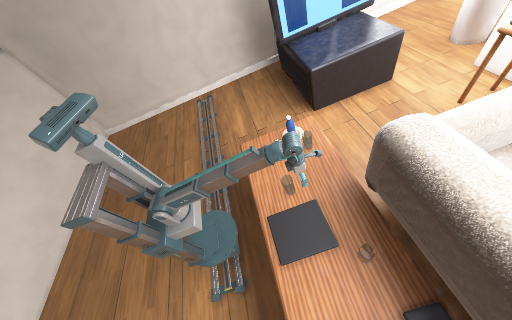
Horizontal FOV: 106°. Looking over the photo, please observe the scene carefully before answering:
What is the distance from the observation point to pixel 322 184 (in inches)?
51.12

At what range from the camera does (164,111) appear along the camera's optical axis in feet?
11.350

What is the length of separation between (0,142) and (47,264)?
1400 millimetres

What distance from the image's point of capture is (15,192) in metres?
2.036

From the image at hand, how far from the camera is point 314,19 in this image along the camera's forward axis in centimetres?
219.8

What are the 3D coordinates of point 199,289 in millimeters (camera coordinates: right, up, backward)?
(-460, -1054, -1575)

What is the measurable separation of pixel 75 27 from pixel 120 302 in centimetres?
321.0

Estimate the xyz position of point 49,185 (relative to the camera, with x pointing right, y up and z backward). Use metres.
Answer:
(-2.515, -0.311, -2.356)

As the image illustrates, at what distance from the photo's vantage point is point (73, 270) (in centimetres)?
205.8

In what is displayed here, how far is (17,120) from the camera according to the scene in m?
2.296

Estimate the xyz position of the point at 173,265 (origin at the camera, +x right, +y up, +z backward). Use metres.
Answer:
(-0.750, -0.959, -1.758)

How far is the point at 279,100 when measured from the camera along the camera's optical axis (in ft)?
8.743

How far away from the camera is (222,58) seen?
3.123 metres

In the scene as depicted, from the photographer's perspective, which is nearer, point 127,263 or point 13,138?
point 127,263

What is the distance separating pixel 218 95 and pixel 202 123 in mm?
679

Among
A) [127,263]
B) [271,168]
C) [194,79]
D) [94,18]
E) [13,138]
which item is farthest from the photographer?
[194,79]

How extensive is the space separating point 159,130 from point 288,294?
2.997 metres

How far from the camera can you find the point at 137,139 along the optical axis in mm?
3188

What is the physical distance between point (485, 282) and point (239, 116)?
2534 millimetres

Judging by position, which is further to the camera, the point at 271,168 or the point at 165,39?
the point at 165,39

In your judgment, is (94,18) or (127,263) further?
(94,18)

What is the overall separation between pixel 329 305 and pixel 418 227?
0.546 m

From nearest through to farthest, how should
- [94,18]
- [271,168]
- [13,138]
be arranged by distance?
[271,168] → [13,138] → [94,18]
